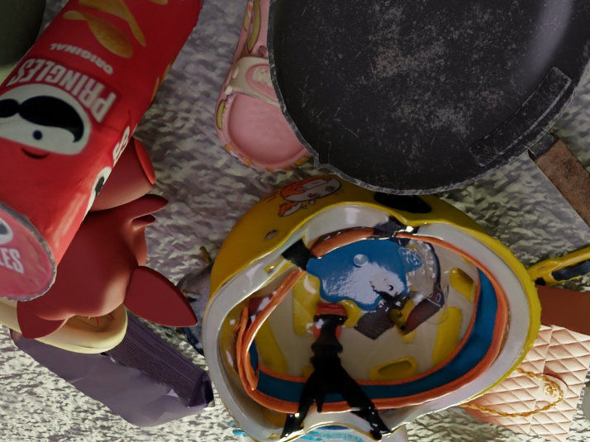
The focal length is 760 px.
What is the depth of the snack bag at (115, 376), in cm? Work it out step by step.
Edge pixels: (11, 332), (212, 400)
Physical size ≈ 21.4 cm
Apparent size = √((212 - 11)² + (400 - 332)²) = 212 px
Distance = focal length × physical size / apparent size = 760 × 21.4 / 212 = 76.7 cm
